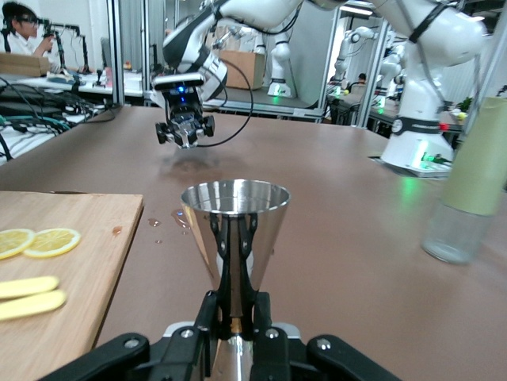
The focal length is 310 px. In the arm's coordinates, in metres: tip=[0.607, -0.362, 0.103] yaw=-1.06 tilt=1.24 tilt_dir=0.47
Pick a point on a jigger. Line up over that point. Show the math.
Jigger: pixel (235, 230)
Spot straight below the gripper: below the picture
Error right in the picture ≈ -0.004 m
Error up in the picture ≈ -0.019 m (measured in the arm's xy plane; from this camera angle, the point appears above the landing spot)
Picture right, in the arm's axes = (cos(yaw), sin(yaw)) = (cos(-1.06), sin(-1.06)) = (0.489, -0.872)
Picture up, in the arm's axes = (-sin(yaw), cos(yaw)) = (0.872, 0.489)
Move = error right × picture right + error up × picture up = -0.004 × (0.489, -0.872) + (-0.019) × (0.872, 0.489) = (-0.019, -0.006) m
Goal = tip + move = (0.607, -0.362) + (-0.019, -0.006) = (0.588, -0.368) m
Length of the move = √((-0.019)² + (-0.006)²) = 0.01992 m
Lined up before the move (within 0.02 m)? 0.01992 < 0.02, so yes
